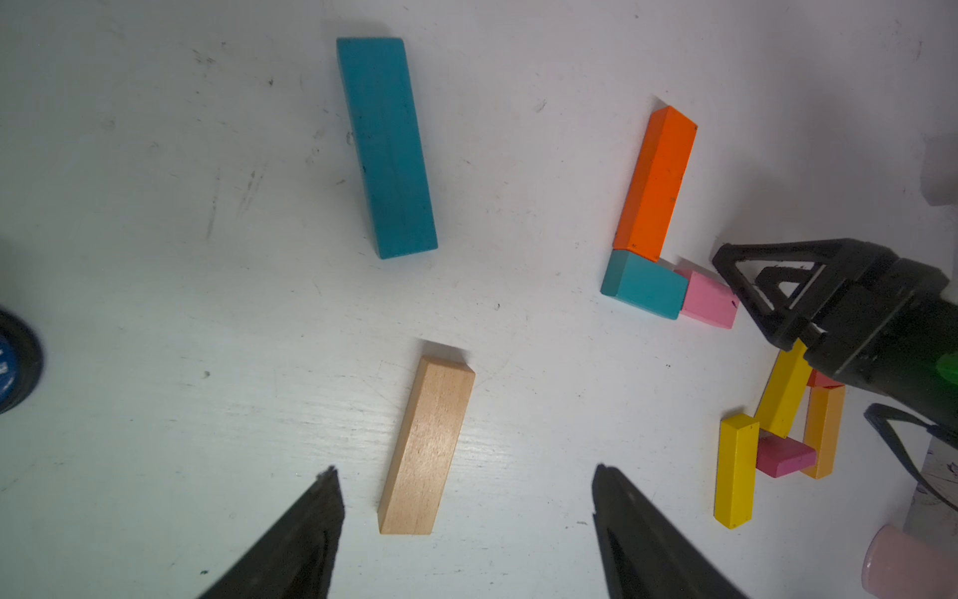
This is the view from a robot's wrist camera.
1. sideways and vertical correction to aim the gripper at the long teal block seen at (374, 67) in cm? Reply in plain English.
Aiming the tool tip at the long teal block seen at (374, 67) without moving forward requires 4.4 cm left and 10.5 cm up.
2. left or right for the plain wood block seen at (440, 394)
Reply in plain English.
The lateral correction needed for the plain wood block seen at (440, 394) is to the left.
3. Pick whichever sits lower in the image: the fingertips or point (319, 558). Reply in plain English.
Point (319, 558) is lower in the image.
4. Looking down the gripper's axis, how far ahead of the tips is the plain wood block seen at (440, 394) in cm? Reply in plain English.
The approach-axis offset between the TCP and the plain wood block seen at (440, 394) is 7.3 cm.
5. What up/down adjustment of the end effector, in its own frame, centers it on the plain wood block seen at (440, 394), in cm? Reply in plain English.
The up/down move of the end effector in its own frame that lines it up with the plain wood block seen at (440, 394) is 3.5 cm down.
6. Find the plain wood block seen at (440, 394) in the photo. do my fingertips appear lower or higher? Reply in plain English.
In the photo, the fingertips appear lower than the plain wood block seen at (440, 394).
